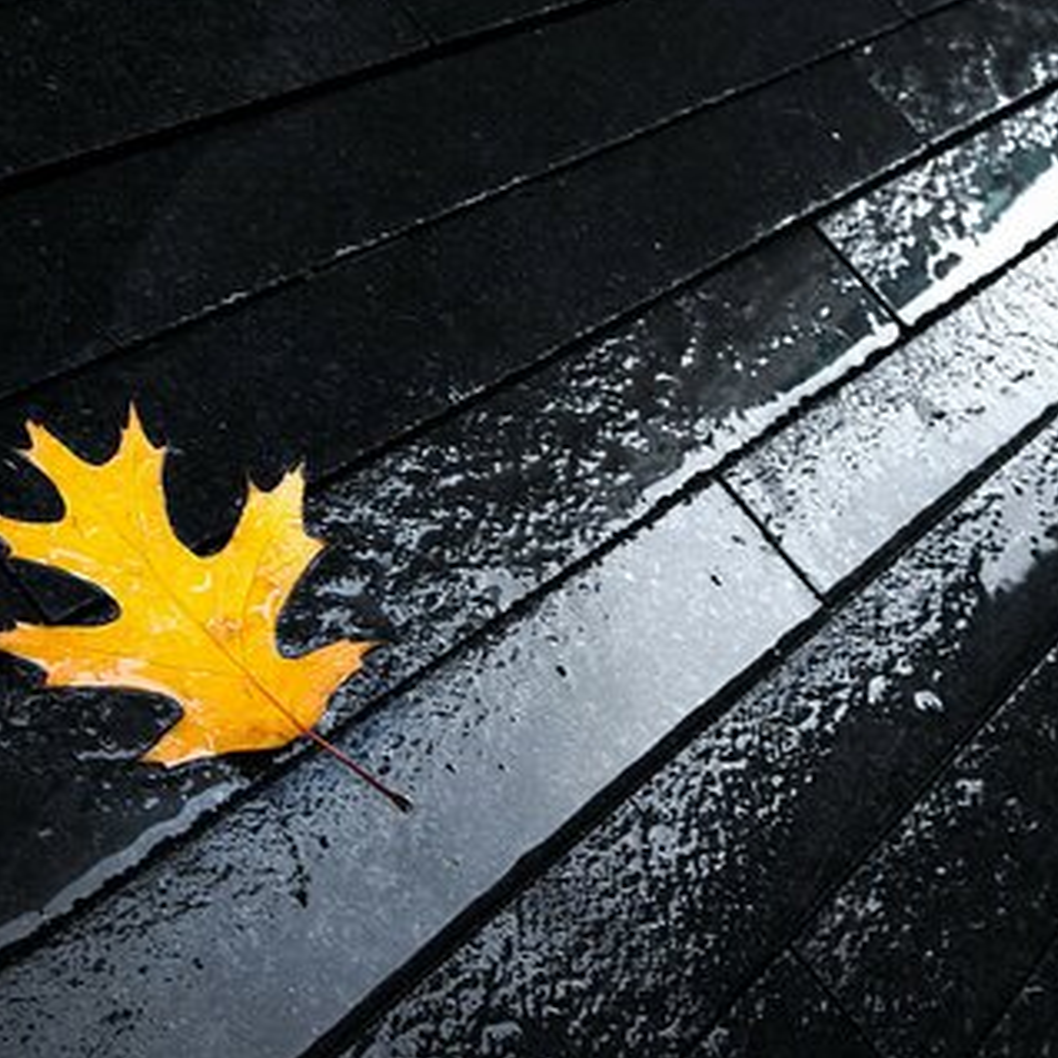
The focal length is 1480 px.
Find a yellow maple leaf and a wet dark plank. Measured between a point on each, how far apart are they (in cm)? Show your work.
Yellow maple leaf: at (177, 603), depth ~ 47.3 cm
Wet dark plank: at (454, 301), depth ~ 57.6 cm
Difference across the image ~ 13.5 cm
Depth difference = 57.6 - 47.3 = 10.3 cm
Distance = sqrt(difference across the image**2 + depth difference**2) = sqrt(13.5**2 + 10.3**2) = 17.0 cm
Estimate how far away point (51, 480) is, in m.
0.476
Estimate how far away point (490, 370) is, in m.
0.568
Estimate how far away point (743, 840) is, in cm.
53.0
